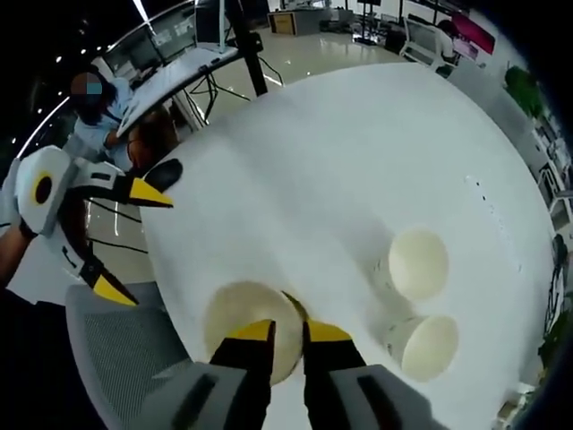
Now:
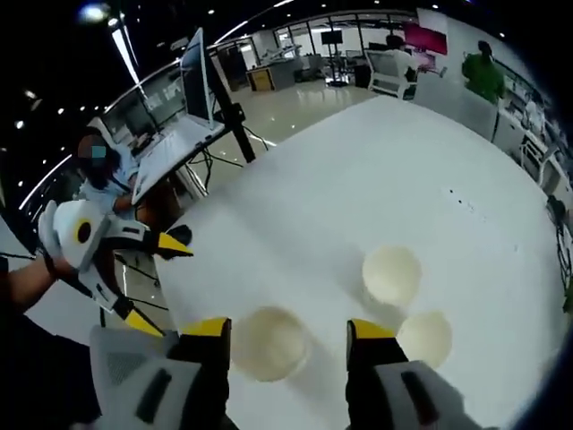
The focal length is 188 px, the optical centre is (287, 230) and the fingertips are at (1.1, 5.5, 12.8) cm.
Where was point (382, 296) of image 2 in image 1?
[402, 285]
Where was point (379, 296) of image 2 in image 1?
[399, 285]
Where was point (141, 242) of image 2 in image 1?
[110, 190]
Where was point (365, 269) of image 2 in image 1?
[392, 250]
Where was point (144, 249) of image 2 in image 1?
[115, 198]
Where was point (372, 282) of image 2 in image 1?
[396, 268]
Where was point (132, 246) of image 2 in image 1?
[102, 195]
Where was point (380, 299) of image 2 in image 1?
[400, 289]
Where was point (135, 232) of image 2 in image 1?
[105, 178]
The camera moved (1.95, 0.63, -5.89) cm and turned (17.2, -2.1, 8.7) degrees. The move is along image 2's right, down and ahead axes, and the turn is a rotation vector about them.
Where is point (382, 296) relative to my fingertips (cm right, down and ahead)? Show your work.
In image 1: (402, 285)
Lens distortion: too large to triangulate
Depth by eye ≈ 16.5 cm
Right of the camera ≈ 9.6 cm
Down from the camera ≈ 6.6 cm
From the fingertips = (right, down, depth) - fingertips = (9.6, 6.6, 16.5) - (1.1, 5.5, 12.8) = (8.5, 1.1, 3.7) cm
Between the fingers? no
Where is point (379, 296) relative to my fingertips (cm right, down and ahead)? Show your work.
In image 1: (399, 285)
Lens distortion: too large to triangulate
Depth by eye ≈ 16.6 cm
Right of the camera ≈ 9.2 cm
Down from the camera ≈ 6.6 cm
From the fingertips = (right, down, depth) - fingertips = (9.2, 6.6, 16.6) - (1.1, 5.5, 12.8) = (8.1, 1.1, 3.8) cm
Between the fingers? no
